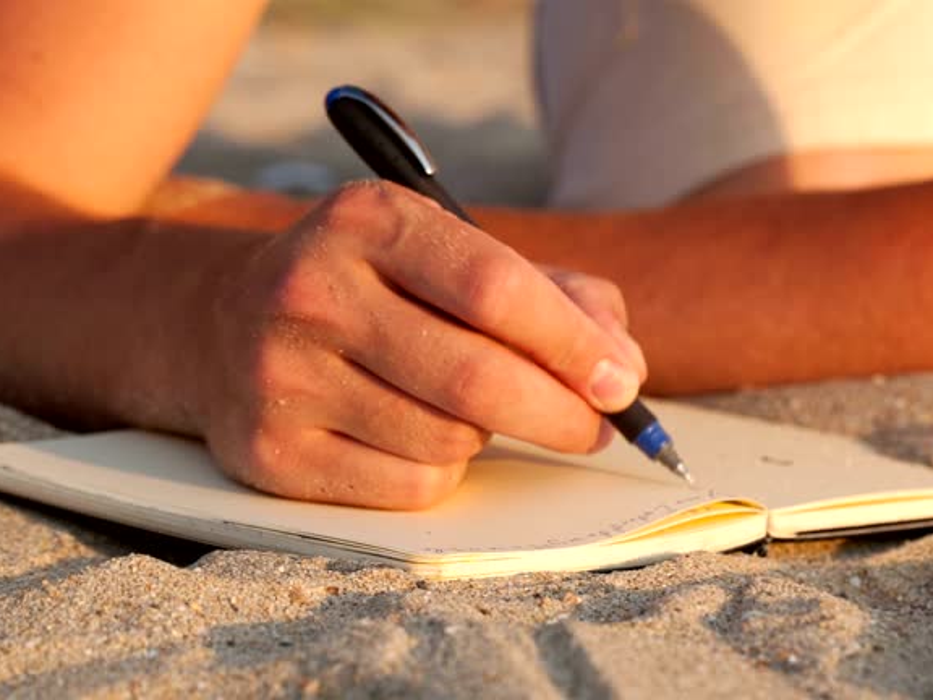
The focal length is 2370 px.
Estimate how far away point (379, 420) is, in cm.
53.7
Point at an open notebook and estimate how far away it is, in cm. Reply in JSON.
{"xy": [511, 498], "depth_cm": 55.8}
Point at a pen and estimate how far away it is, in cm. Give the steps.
Position in the image: (420, 177)
Edge pixels: (336, 89), (692, 482)
Apparent size = √((692 - 336)² + (482 - 89)²) = 530 px
Actual size ≈ 12.7 cm
Depth = focal length · actual size / apparent size = 2370 · 12.7 / 530 = 56.8 cm
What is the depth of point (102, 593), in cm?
50.2
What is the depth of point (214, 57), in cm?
72.0
